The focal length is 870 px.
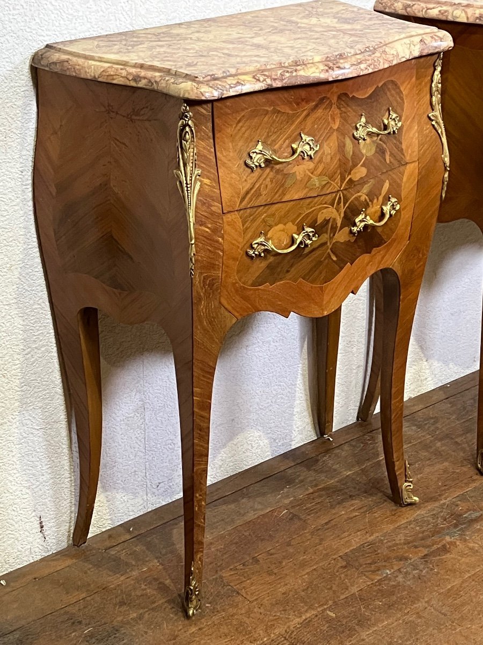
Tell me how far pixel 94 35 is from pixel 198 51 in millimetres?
222

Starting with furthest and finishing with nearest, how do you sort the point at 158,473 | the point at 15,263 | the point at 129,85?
the point at 158,473 > the point at 15,263 > the point at 129,85

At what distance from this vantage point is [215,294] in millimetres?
1155

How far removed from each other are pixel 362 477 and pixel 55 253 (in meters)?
0.78

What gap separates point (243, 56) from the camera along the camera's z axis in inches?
44.8

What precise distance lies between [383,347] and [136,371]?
1.45ft

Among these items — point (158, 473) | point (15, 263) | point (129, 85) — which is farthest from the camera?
point (158, 473)

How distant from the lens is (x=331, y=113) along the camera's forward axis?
1.17m

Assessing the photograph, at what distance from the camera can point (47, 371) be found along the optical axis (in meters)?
1.43

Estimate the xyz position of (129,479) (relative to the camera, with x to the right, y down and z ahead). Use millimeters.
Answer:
(-208, 290, 1600)

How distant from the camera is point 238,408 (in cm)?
171

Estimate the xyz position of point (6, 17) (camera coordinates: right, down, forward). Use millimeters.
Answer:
(-331, -428, 1216)

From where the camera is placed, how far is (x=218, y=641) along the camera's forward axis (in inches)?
51.9

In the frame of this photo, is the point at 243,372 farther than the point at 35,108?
Yes

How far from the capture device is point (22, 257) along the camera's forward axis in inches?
52.7

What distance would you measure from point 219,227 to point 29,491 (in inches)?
25.2

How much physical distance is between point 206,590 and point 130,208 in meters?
0.65

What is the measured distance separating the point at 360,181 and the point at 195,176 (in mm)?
276

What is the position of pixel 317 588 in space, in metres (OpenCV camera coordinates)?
(0.13, 0.44, 1.43)

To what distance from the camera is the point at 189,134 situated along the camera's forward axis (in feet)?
3.49

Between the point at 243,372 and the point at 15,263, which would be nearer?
the point at 15,263

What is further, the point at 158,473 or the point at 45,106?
the point at 158,473

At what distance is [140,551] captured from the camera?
1.53 meters
